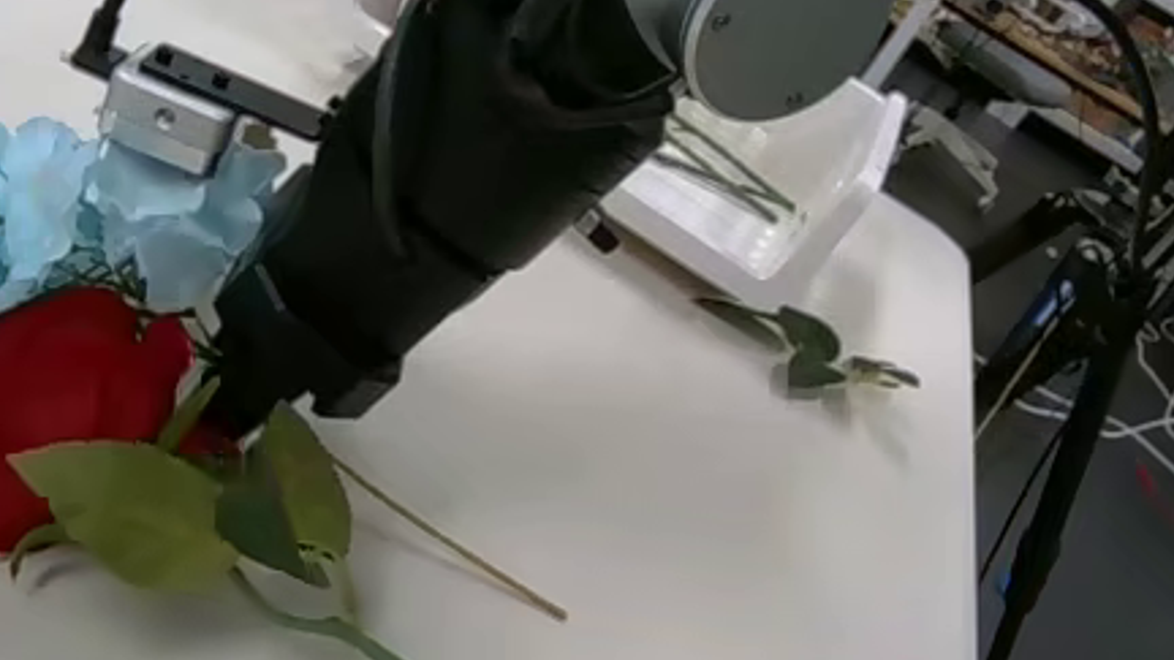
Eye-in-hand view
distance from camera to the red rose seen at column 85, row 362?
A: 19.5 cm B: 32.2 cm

B: 32.2 cm

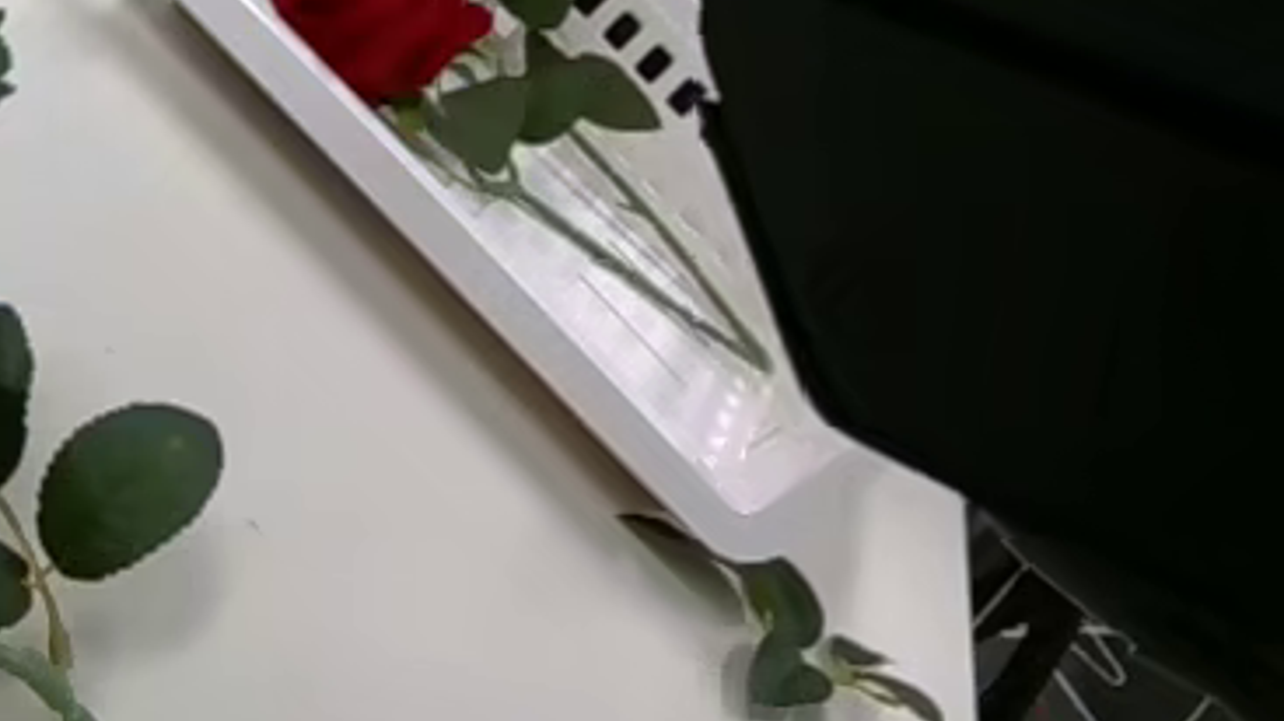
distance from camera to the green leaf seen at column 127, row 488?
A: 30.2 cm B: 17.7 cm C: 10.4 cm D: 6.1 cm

A: 30.2 cm

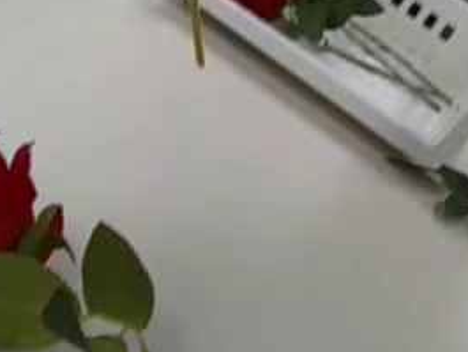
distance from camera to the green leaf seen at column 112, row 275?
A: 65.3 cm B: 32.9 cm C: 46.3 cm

B: 32.9 cm

